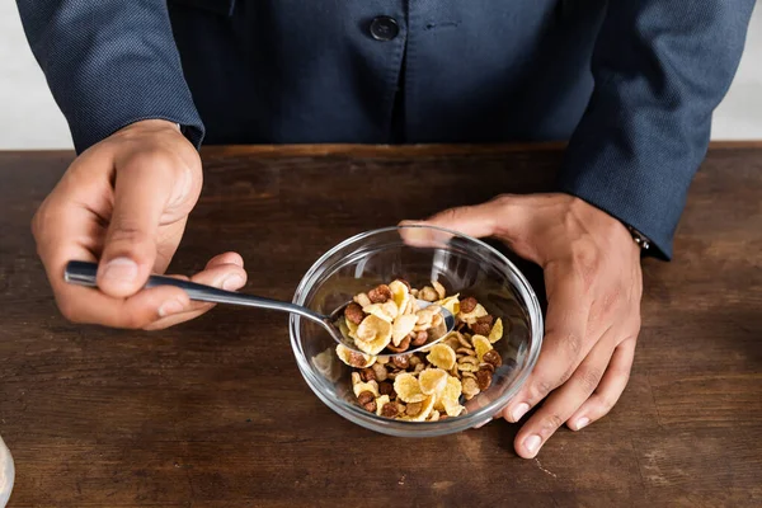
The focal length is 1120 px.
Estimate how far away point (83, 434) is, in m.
0.602
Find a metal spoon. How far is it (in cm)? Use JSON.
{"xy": [250, 300], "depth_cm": 56.8}
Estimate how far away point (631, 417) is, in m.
0.613
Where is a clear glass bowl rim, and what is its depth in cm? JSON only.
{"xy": [403, 424], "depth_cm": 56.7}
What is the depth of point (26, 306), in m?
0.657
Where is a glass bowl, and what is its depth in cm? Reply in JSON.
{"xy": [419, 271], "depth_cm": 66.6}
